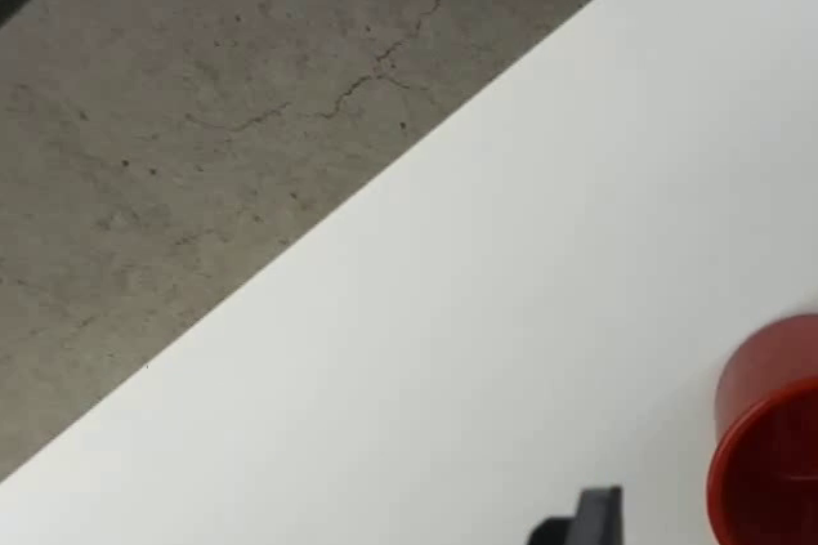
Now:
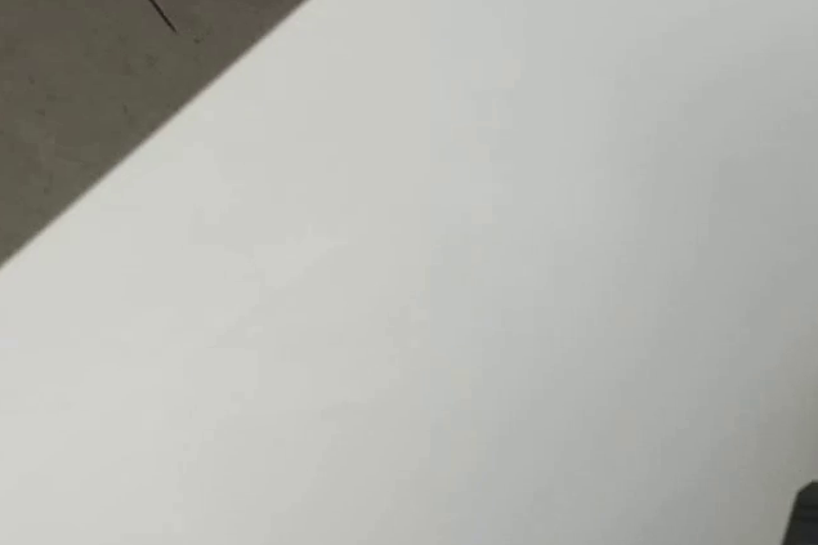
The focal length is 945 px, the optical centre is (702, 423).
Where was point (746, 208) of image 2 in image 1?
[809, 189]
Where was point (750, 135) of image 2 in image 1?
[814, 143]
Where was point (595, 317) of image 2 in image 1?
[709, 257]
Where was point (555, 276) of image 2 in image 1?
[684, 231]
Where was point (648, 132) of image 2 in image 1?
[749, 139]
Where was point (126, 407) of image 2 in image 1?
[395, 314]
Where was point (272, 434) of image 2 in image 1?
[493, 332]
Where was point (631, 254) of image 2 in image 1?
[734, 218]
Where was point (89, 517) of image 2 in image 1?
[368, 385]
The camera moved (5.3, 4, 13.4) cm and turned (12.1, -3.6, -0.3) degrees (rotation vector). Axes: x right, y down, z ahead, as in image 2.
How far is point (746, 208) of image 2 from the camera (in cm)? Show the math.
In image 1: (809, 189)
Lens distortion: small
Corrected for the turn = (809, 189) rotated by (-12.1, 3.6, 0.3) degrees = (867, 393)
Parallax in y = 393 - 208 = 185 px
Pixels from centre = 393 - 423 = -30 px
Depth = (focal length * move down - pixels from centre * move ahead) / parallax = (945 * 4 - (-30) * 13.4) / 185 = (3780 - (-402)) / 185 = 4182 / 185 = 22.6 cm
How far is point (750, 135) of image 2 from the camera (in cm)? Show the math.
In image 1: (814, 143)
Lens distortion: small
Corrected for the turn = (814, 143) rotated by (-12.1, 3.6, 0.3) degrees = (870, 349)
Parallax in y = 349 - 135 = 214 px
Pixels from centre = 349 - 423 = -74 px
Depth = (focal length * move down - pixels from centre * move ahead) / parallax = (945 * 4 - (-74) * 13.4) / 214 = (3780 - (-991.6)) / 214 = 4771.6 / 214 = 22.3 cm
